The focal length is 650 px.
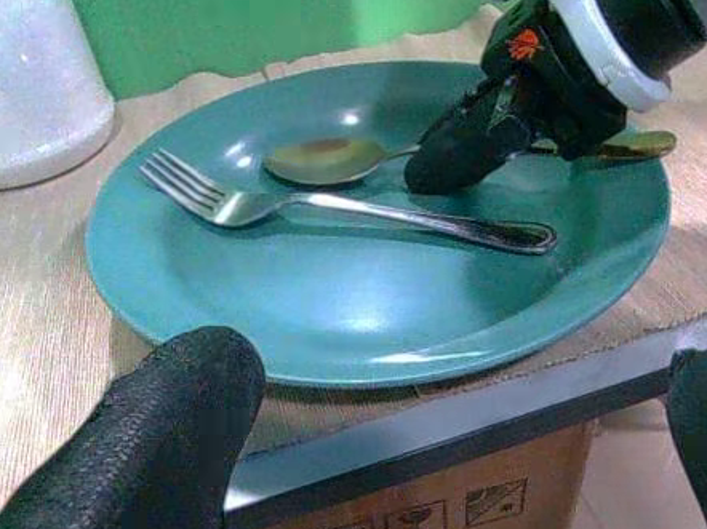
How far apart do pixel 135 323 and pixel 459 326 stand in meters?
0.111

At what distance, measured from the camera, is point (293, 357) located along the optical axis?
0.213 metres

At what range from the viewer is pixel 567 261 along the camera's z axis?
0.830ft

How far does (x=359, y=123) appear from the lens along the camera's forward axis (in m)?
0.340

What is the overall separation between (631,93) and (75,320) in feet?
0.739

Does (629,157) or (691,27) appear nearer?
(691,27)

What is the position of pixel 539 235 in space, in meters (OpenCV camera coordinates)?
(0.077, -0.012, 0.265)

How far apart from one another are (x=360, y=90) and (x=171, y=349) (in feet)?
0.907

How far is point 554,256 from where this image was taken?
0.258 m

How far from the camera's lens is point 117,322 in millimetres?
262

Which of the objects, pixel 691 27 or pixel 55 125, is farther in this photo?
pixel 55 125

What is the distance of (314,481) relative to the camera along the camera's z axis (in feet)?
0.635

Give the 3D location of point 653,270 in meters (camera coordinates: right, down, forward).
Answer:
(0.115, 0.003, 0.243)

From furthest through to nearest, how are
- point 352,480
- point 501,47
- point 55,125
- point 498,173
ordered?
point 55,125 → point 498,173 → point 501,47 → point 352,480

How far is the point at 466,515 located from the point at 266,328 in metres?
0.321

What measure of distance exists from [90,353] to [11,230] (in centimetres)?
11.7

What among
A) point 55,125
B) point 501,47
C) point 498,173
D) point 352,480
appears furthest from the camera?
point 55,125

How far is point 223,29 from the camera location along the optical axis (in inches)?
17.65

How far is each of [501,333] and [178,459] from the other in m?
0.159

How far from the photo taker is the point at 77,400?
9.18 inches

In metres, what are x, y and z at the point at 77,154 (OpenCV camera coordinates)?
(-0.150, -0.060, 0.375)

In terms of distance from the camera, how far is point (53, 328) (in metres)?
0.266
